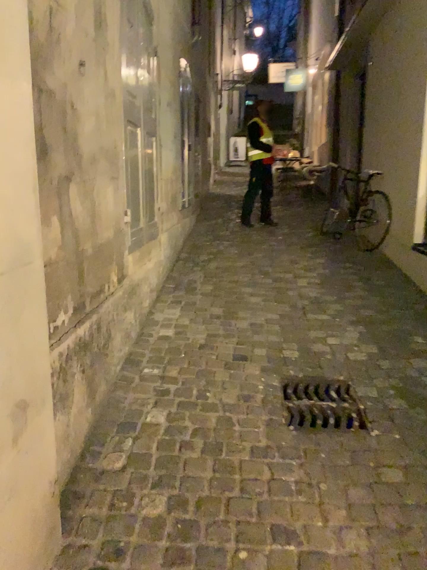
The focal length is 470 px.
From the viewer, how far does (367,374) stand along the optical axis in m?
2.64

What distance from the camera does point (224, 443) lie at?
79.7 inches

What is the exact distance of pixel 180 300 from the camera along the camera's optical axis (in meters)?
3.69

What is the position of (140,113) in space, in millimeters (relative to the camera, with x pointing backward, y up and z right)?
(-3059, 1068, -469)

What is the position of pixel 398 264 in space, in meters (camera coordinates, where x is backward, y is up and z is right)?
(-4.46, 0.13, 1.75)

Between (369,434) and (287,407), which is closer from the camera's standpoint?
(369,434)

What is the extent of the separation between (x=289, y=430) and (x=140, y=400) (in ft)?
2.37

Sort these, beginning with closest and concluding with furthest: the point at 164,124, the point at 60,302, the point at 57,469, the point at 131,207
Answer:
the point at 57,469, the point at 60,302, the point at 131,207, the point at 164,124

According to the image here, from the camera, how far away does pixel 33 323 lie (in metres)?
1.27

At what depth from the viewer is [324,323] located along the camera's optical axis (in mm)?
3357

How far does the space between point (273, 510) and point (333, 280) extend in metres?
2.86

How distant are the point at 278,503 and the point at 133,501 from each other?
0.52m

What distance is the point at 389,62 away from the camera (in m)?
4.74

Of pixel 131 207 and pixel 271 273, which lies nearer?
pixel 131 207

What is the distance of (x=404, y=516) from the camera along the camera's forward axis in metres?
1.64

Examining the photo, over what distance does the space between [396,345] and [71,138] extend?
2.24m

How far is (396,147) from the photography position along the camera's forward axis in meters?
4.49

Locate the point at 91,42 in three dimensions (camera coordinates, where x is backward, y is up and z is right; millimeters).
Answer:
(-2088, 1044, -537)

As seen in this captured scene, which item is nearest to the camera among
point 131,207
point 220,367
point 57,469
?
point 57,469

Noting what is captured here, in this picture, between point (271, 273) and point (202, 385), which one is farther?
point (271, 273)

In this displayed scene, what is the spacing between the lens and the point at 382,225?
4.91 meters

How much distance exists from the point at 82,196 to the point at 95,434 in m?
1.03

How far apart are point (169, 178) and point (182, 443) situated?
3286mm
